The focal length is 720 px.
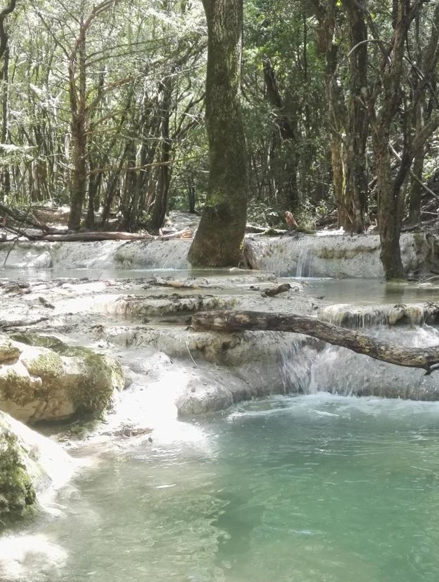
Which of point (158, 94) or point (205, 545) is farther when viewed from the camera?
point (158, 94)

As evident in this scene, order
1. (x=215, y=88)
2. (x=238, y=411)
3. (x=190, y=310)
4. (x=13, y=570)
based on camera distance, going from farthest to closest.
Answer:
(x=215, y=88) > (x=190, y=310) > (x=238, y=411) > (x=13, y=570)

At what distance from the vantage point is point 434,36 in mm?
11157

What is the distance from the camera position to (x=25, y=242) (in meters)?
18.4

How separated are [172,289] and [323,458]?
514cm

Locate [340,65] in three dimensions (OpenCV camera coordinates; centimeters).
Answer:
(244, -454, 1455)

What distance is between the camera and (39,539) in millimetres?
4076

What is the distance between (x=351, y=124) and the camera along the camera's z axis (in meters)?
15.1

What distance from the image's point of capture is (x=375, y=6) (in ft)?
56.1

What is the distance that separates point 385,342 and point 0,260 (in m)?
13.4

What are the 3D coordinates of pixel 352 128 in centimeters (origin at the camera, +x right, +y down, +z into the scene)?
(279, -339, 1506)

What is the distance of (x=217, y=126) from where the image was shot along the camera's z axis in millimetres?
12812

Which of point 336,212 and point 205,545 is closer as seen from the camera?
point 205,545

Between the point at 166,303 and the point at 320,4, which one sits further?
the point at 320,4

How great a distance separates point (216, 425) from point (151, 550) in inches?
103

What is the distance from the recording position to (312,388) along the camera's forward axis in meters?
7.84

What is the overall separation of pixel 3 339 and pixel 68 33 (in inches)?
644

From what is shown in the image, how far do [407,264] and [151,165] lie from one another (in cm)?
848

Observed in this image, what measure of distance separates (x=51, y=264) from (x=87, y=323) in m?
9.94

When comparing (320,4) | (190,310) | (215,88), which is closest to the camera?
(190,310)

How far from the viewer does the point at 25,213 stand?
69.1ft

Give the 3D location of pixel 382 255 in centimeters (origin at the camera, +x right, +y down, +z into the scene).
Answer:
(271, -59, 1189)

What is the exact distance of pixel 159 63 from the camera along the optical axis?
18.8 metres
